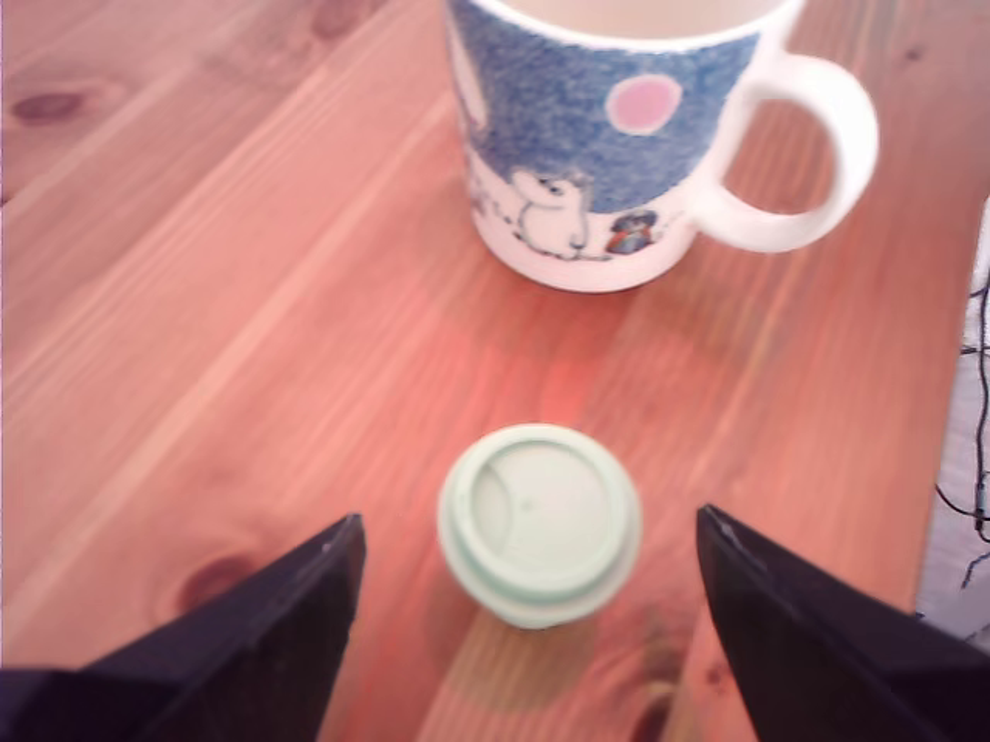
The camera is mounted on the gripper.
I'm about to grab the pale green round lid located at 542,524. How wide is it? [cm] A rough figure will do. ~4 cm.
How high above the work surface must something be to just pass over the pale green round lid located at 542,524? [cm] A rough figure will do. ~4 cm.
